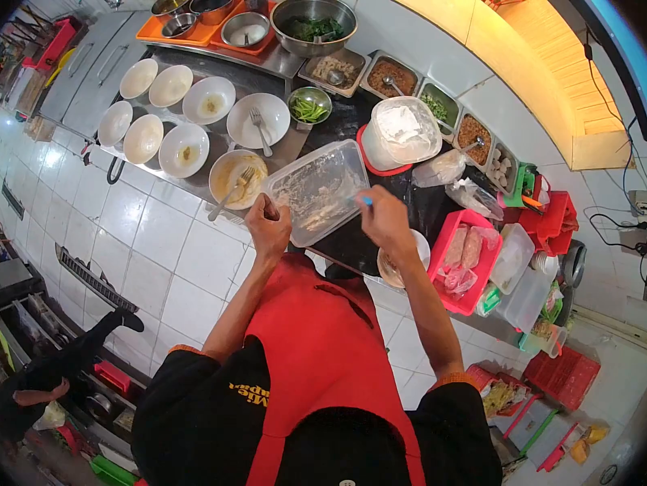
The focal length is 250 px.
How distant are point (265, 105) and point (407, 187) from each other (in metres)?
0.486

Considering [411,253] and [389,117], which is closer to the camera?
[411,253]

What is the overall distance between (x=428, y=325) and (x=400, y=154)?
38.4 cm

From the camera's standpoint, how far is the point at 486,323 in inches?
33.43

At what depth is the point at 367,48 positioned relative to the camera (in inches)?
23.14

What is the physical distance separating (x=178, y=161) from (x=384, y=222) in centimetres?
59.0

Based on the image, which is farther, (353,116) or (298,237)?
(353,116)

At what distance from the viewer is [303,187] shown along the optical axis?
56.3cm

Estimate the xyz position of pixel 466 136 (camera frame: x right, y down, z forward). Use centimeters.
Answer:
(44.9, -33.5, 63.8)

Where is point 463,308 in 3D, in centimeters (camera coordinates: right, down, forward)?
(46.1, 21.2, 70.2)

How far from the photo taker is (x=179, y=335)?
1.491 m

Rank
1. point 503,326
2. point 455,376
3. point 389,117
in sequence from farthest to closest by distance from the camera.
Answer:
point 503,326, point 389,117, point 455,376

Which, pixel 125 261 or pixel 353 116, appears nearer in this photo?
pixel 353 116

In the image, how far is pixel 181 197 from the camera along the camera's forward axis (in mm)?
1425

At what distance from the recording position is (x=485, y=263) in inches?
28.69

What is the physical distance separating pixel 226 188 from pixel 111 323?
176.9cm

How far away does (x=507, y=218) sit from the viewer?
2.639 feet

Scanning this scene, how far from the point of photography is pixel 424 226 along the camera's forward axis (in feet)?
2.428

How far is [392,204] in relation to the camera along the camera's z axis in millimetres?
435

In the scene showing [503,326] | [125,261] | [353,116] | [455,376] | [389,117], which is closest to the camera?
[455,376]

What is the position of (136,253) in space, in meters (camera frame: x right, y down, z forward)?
(-1.330, 0.071, 1.406)

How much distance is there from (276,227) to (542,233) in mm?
942

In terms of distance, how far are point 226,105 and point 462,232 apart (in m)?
0.836
